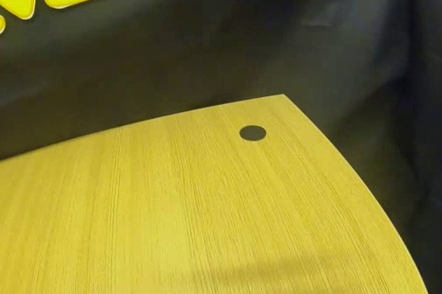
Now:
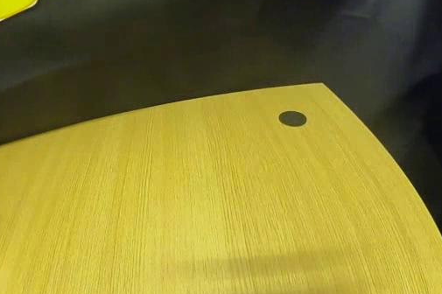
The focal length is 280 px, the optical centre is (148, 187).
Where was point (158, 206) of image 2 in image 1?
[126, 224]
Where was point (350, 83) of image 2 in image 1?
[313, 93]
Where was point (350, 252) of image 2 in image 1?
[308, 260]
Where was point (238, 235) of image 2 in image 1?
[200, 250]
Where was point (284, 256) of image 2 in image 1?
[244, 267]
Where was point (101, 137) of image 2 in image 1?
[72, 158]
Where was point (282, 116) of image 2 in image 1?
[242, 131]
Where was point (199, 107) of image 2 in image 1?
[164, 125]
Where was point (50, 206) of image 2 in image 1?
[26, 228]
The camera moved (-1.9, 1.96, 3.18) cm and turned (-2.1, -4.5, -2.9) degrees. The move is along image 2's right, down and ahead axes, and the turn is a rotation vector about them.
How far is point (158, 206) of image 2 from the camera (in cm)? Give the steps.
In image 1: (126, 224)
Lens distortion: too large to triangulate
Depth ≈ 43.1 cm
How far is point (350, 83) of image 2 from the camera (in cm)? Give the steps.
In image 1: (313, 93)
Lens distortion: too large to triangulate
Depth ≈ 52.3 cm
